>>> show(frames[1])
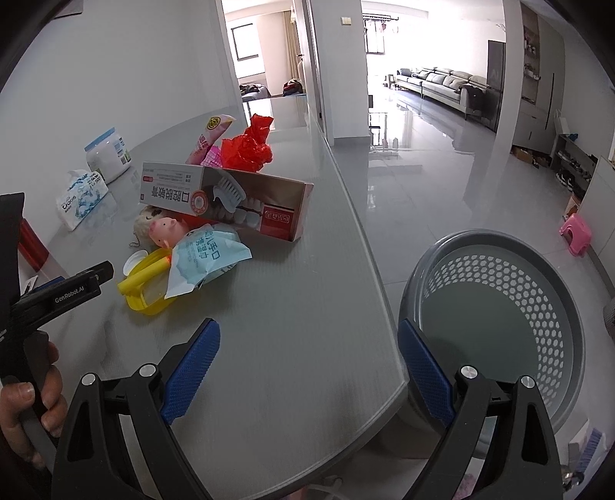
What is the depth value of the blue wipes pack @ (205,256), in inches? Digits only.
6.8

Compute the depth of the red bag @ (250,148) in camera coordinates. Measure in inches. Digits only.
9.0

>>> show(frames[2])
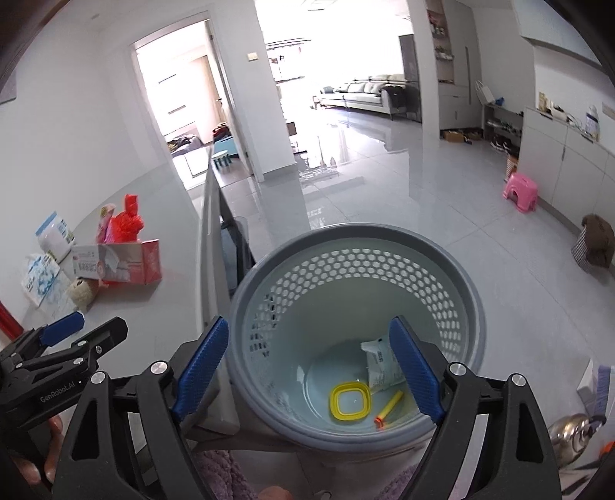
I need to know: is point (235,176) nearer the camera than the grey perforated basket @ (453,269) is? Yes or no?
no

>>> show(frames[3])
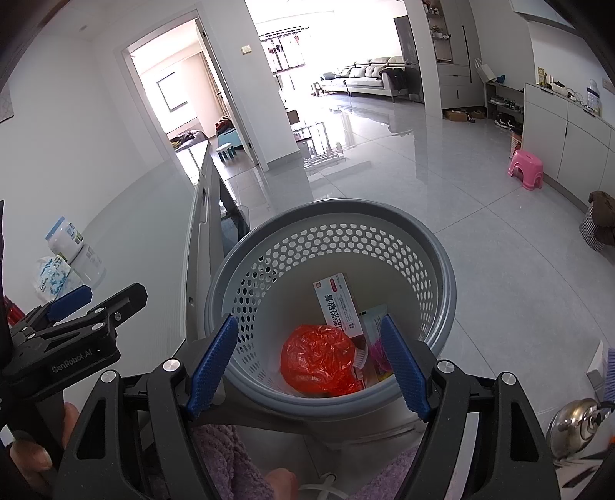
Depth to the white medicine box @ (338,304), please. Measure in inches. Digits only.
13.9

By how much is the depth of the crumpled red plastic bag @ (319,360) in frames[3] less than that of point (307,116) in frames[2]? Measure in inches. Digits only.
171.9

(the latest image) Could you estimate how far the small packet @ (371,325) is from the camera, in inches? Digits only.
14.3

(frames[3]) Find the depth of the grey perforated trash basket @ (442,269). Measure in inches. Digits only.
7.7

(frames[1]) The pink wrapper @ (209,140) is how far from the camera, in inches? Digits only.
9.2

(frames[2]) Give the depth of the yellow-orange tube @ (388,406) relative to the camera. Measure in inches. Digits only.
13.1

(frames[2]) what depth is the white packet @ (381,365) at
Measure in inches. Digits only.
13.8

